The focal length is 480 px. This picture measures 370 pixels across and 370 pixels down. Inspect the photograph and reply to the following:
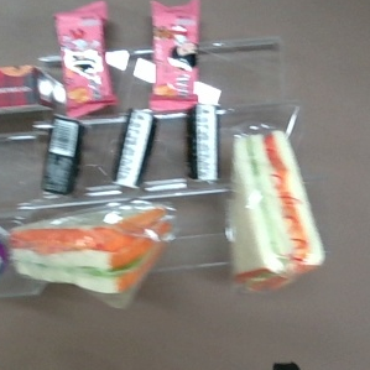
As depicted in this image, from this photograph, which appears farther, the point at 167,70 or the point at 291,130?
the point at 291,130

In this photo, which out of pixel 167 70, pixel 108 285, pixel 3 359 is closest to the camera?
pixel 108 285

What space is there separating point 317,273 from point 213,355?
17.5 centimetres

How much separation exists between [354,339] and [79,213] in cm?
42.1

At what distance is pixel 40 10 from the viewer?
57.9cm

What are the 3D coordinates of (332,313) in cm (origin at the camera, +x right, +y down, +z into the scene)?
(19.5, 17.1, 63.1)

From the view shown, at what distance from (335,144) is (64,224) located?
379 millimetres

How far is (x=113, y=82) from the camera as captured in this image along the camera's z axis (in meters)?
0.59

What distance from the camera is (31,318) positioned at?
59.7 cm

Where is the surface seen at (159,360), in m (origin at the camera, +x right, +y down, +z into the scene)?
(-0.033, 0.230, 0.614)

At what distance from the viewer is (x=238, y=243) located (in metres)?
0.42

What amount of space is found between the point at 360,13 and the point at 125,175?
0.38m

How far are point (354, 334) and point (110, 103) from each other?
17.20 inches

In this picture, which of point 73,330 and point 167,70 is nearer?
point 167,70

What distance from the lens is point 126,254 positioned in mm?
364

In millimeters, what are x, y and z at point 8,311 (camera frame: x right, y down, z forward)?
(-226, 161, 593)

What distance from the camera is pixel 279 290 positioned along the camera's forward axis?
624 mm

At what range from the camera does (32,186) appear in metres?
0.58

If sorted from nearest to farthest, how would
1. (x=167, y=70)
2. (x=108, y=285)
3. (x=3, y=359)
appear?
(x=108, y=285)
(x=167, y=70)
(x=3, y=359)

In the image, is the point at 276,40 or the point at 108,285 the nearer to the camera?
the point at 108,285

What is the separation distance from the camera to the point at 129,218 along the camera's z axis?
389mm

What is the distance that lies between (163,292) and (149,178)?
0.15 m

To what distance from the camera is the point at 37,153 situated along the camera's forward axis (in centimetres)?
57.6
